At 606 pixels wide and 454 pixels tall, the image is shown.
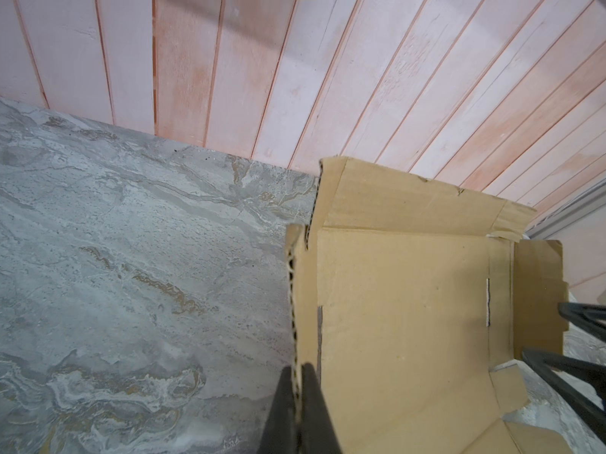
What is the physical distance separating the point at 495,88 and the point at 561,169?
1.020 ft

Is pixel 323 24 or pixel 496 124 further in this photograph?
pixel 496 124

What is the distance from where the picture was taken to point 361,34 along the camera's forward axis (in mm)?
321

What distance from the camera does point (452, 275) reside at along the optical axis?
0.890 ft

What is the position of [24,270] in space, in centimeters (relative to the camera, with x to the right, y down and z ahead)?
(-23.1, 3.4, 20.4)

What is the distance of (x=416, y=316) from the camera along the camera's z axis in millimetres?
234

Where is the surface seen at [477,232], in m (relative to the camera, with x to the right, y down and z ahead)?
(0.200, 0.006, 0.298)

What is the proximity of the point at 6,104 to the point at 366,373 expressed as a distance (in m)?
0.47

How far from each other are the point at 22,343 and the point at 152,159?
8.57 inches

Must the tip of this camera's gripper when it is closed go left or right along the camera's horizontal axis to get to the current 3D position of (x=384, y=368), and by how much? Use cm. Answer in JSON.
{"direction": "right", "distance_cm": 6.8}

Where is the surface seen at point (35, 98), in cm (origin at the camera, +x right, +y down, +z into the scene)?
(-32.3, -14.6, 30.4)

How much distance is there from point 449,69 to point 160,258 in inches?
17.19

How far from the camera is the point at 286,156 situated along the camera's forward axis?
423 mm

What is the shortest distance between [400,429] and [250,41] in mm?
401

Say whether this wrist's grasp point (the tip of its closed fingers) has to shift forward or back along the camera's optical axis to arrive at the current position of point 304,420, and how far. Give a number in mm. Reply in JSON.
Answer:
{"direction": "back", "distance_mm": 26}

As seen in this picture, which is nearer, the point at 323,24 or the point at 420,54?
the point at 323,24

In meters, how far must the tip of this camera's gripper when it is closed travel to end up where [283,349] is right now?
0.17

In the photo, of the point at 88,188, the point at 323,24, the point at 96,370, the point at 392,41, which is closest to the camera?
the point at 96,370

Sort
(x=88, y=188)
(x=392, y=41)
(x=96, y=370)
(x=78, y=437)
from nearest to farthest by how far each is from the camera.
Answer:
(x=78, y=437)
(x=96, y=370)
(x=88, y=188)
(x=392, y=41)

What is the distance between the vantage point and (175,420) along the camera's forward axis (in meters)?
0.19

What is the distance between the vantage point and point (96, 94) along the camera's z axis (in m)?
0.31

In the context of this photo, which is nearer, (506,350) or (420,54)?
(506,350)

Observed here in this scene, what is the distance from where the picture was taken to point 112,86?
0.31 metres

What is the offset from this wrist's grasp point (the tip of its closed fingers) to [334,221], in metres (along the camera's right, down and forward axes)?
(0.025, -0.057, 0.089)

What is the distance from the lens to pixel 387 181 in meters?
0.18

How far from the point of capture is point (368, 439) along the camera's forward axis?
0.624ft
